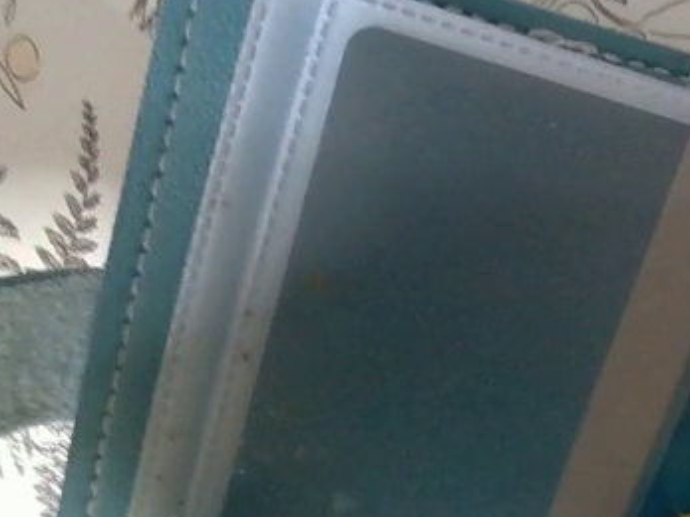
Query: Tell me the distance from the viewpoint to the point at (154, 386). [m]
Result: Estimated at 0.093 meters.
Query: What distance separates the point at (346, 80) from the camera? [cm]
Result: Estimated at 8.1 centimeters.
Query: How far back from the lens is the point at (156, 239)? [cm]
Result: Looks like 8.9 centimeters.
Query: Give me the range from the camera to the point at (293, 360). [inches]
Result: The depth is 3.5 inches.
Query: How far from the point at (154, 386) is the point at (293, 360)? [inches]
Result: About 0.7 inches.
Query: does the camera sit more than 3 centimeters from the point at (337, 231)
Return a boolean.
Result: true
